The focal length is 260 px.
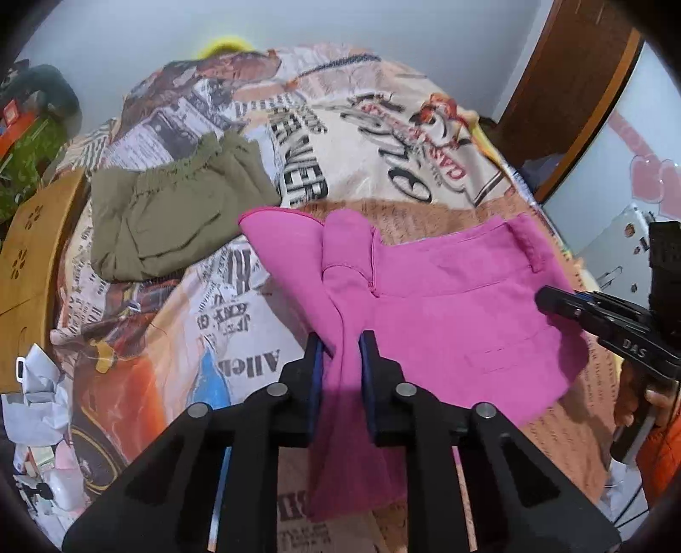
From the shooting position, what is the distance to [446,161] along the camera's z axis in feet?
1.237

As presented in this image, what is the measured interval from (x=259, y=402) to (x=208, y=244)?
0.233 meters

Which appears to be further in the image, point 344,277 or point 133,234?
point 133,234

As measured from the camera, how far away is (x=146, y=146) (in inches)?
13.21

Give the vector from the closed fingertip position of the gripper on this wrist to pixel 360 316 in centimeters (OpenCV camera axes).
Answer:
(0.9, -1.3, 0.0)

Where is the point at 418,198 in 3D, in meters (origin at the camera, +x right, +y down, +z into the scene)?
(0.094, -0.093, 0.304)

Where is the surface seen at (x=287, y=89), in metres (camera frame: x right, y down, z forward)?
(-0.118, -0.398, 0.453)

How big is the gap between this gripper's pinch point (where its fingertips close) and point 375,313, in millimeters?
28

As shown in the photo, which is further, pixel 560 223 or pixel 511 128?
pixel 511 128

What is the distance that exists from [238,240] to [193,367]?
0.133 metres

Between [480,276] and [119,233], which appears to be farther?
[119,233]

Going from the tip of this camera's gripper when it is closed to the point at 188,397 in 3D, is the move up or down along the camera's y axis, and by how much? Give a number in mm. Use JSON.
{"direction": "down", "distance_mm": 58}

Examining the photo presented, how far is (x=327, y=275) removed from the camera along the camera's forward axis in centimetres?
14.0

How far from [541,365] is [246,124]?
52.1 centimetres

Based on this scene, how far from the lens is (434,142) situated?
15.22 inches

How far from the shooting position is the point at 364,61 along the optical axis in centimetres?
45.6

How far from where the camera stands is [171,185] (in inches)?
11.50

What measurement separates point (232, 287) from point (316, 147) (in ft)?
0.629

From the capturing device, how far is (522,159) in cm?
160.5

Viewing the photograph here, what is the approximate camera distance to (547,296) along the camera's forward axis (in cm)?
15.3

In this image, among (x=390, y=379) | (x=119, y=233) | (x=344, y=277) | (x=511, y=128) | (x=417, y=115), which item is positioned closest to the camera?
(x=390, y=379)

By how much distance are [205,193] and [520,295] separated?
348 mm

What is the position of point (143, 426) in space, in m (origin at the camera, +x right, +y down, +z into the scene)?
(-0.183, 0.141, 0.157)

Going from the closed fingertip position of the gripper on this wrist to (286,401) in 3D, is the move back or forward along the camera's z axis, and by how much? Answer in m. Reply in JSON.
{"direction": "back", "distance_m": 0.057}

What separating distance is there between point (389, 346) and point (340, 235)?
0.072 metres

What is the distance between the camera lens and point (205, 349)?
0.197 m

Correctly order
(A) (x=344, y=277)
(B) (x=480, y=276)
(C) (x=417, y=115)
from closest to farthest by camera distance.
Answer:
1. (A) (x=344, y=277)
2. (B) (x=480, y=276)
3. (C) (x=417, y=115)
